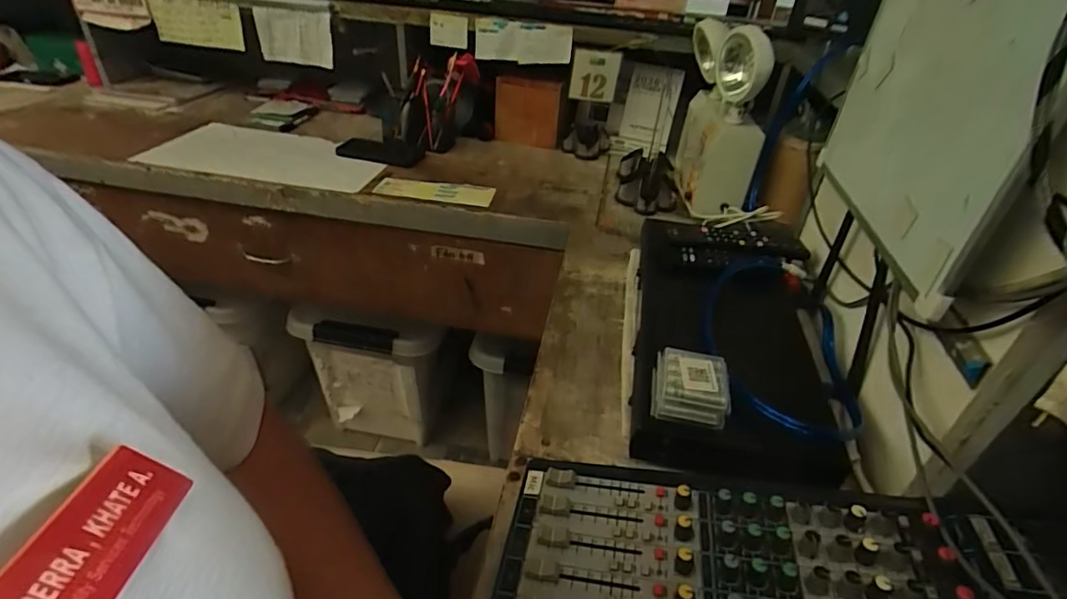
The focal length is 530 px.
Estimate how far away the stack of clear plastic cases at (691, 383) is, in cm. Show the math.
Endpoints: (691, 351), (692, 423)
Actual span ≈ 6.5 cm
Apparent span = √((692 − 691)² + (423 − 351)²) = 72 px
Distance from the camera = focal length × actual span ÷ apparent span = 530 × 6.5 ÷ 72 = 47.8 cm
